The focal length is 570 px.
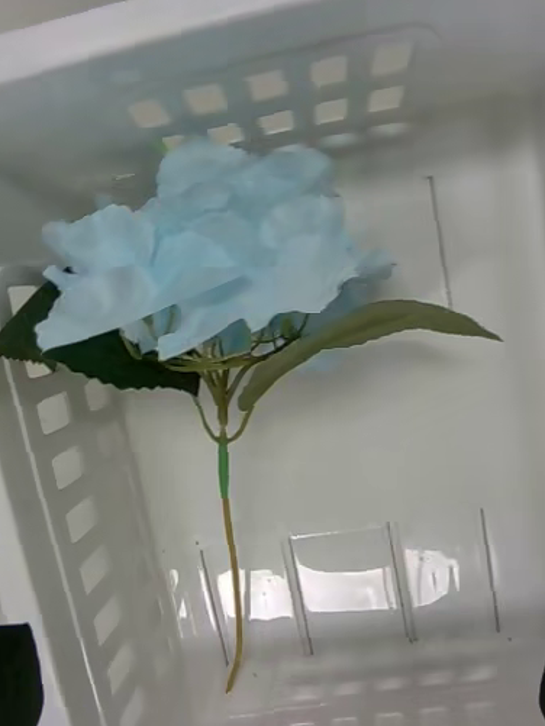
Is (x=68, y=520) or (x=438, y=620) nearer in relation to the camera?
(x=68, y=520)

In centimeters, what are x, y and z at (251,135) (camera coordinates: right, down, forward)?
(-1.0, -10.5, 26.0)

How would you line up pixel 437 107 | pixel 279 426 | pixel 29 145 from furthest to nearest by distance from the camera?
pixel 279 426 > pixel 437 107 > pixel 29 145

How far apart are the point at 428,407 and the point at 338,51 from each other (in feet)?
0.59

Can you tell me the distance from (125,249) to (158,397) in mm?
132

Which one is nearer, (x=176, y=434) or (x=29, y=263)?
(x=29, y=263)

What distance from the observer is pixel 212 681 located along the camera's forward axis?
34.0 centimetres

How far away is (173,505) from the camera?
1.069ft

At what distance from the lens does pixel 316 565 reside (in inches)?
12.67

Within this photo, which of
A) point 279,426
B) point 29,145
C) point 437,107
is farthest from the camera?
point 279,426

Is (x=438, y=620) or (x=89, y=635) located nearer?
(x=89, y=635)

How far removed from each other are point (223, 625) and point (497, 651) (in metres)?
0.16

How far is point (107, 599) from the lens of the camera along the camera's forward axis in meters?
0.27

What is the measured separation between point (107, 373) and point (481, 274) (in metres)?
0.19

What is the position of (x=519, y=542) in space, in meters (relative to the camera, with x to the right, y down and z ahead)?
(0.137, 0.100, 0.309)

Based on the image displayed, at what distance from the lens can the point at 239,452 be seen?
31.7 centimetres

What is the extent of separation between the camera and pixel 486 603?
12.34 inches

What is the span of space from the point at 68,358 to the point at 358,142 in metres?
0.17

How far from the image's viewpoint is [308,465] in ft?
1.03

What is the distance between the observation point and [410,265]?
0.29 meters

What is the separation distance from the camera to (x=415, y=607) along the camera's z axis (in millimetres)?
319

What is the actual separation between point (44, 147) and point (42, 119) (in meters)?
0.02

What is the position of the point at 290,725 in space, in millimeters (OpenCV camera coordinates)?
(10, 208, 324)
